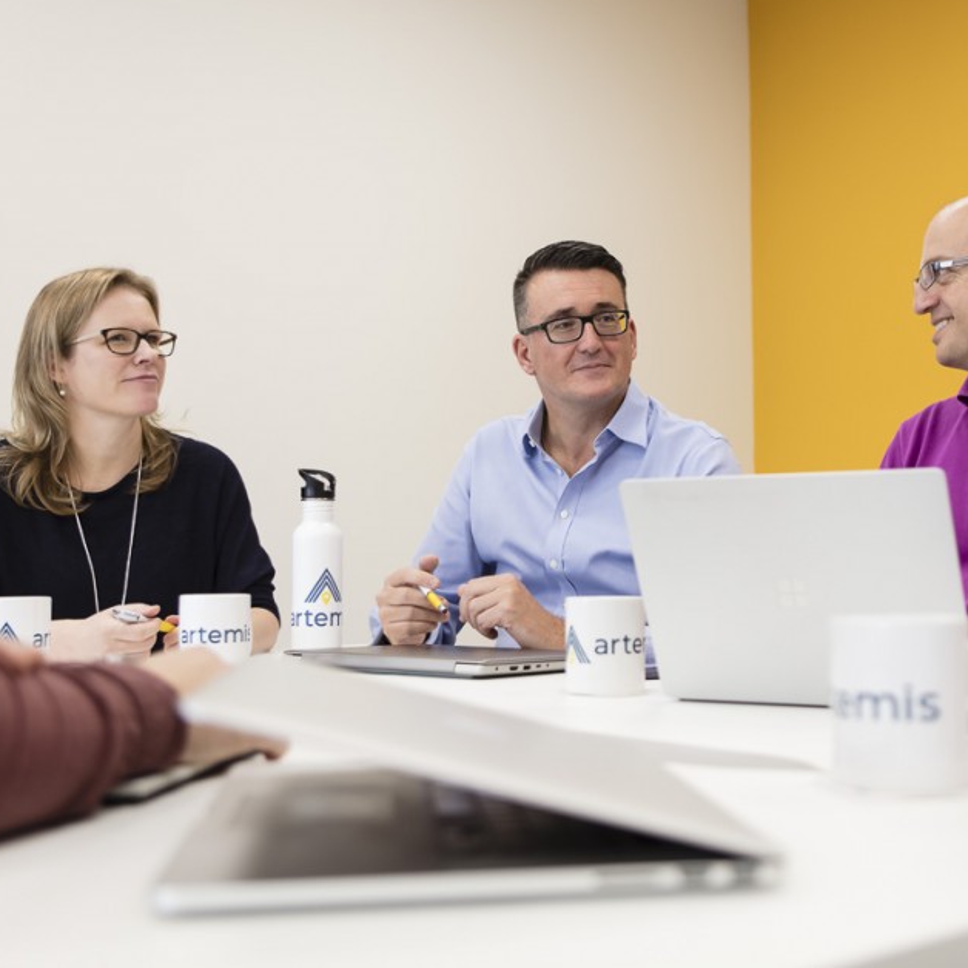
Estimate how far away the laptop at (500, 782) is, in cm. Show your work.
Edges: (159, 872), (776, 868)
True size ≈ 28.1 cm
Apparent size = √((776 - 159)² + (872 - 868)²) = 617 px
Focal length ≈ 1310 px
Depth = focal length × true size / apparent size = 1310 × 28.1 / 617 = 59.7 cm
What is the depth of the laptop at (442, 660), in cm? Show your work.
Edges: (291, 655), (565, 656)
True size ≈ 34.8 cm
Apparent size = √((565 - 291)² + (656 - 655)²) = 274 px
Depth = focal length × true size / apparent size = 1310 × 34.8 / 274 = 166.4 cm
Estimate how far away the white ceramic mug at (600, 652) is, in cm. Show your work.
Edges: (605, 596), (605, 697)
True size ≈ 10.9 cm
Apparent size = 697 - 596 = 101 px
Depth = focal length × true size / apparent size = 1310 × 10.9 / 101 = 141.4 cm
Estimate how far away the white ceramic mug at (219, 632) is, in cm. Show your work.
Edges: (177, 628), (251, 628)
True size ≈ 9.6 cm
Apparent size = 251 - 177 = 74 px
Depth = focal length × true size / apparent size = 1310 × 9.6 / 74 = 169.9 cm
